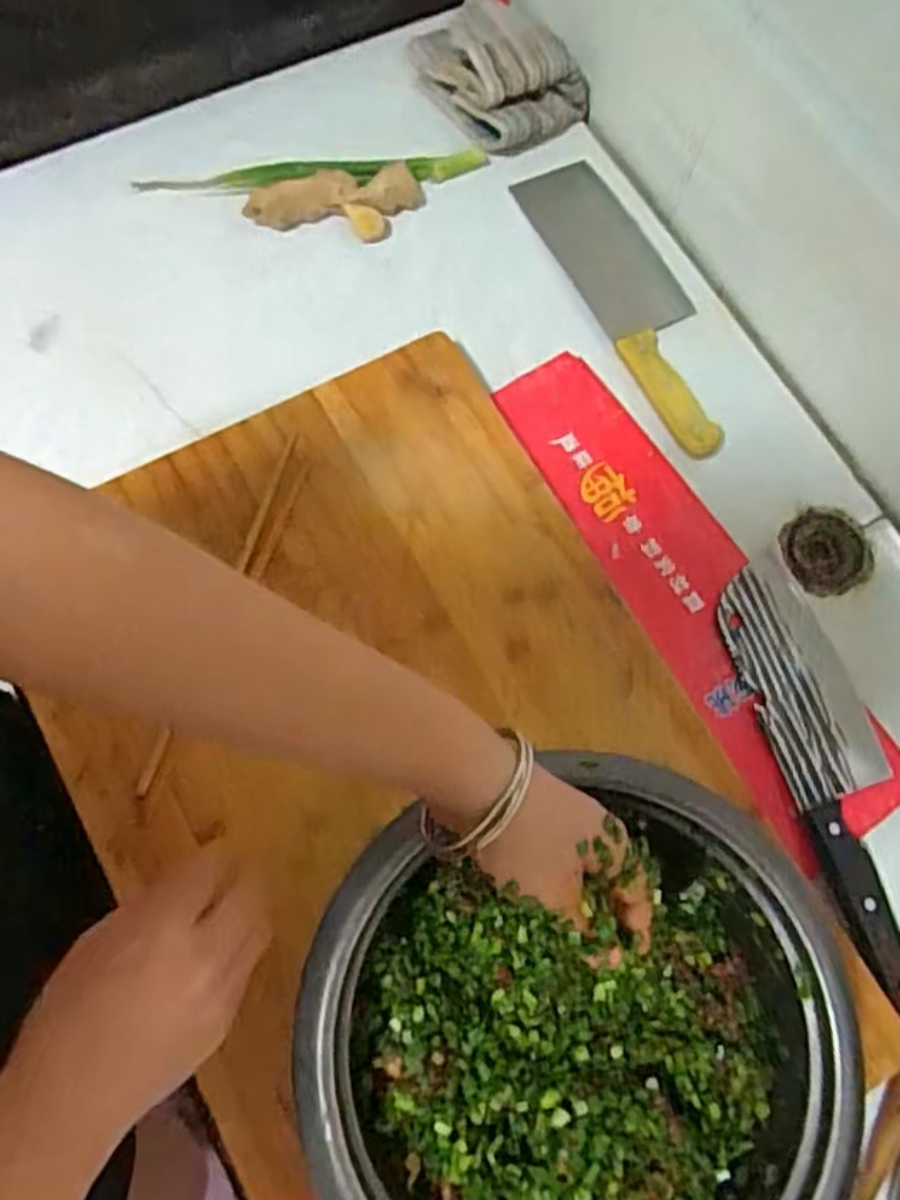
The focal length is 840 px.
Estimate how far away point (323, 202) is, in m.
0.655
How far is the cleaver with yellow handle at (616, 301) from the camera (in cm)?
67.9
